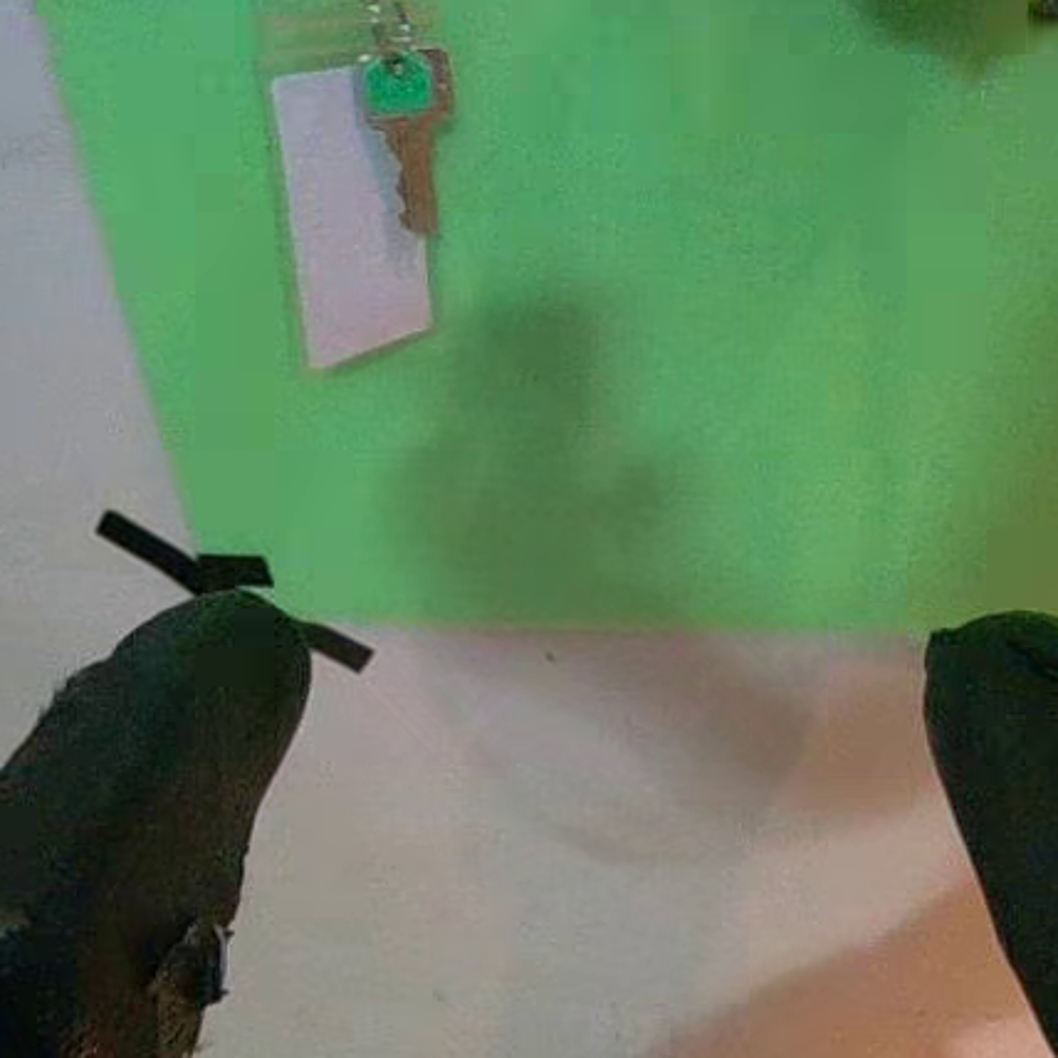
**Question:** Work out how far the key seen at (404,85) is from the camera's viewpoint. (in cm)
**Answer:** roughly 26.6 centimetres

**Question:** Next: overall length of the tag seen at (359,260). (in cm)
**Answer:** roughly 7.8 centimetres

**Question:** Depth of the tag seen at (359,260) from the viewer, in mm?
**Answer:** roughly 289 millimetres

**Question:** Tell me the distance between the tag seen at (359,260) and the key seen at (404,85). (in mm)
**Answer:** roughly 49 millimetres

